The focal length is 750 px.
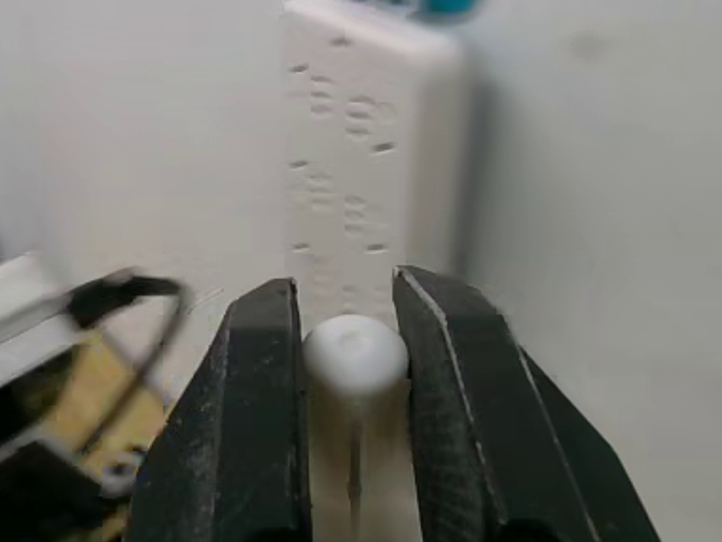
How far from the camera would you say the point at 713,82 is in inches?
7.31

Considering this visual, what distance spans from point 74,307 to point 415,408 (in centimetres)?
10.5

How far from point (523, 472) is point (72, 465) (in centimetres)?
14.8

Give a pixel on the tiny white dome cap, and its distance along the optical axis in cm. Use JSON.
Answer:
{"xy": [355, 347], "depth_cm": 9.1}

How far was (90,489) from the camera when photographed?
7.15 inches

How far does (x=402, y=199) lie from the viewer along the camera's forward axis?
23.6 cm

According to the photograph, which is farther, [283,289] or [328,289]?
[328,289]

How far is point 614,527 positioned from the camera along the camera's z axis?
0.065 m

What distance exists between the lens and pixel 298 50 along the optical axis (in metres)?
0.249

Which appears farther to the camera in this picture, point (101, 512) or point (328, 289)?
point (328, 289)

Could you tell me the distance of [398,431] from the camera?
9.3cm

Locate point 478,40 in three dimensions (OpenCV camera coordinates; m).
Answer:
(0.036, -0.071, 0.230)

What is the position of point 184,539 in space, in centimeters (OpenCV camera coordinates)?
(-1.4, 2.2, 6.0)

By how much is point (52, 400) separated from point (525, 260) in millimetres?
156

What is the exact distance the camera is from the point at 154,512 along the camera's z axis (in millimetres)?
63

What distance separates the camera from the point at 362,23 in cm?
22.0

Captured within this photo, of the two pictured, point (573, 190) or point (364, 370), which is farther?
point (573, 190)
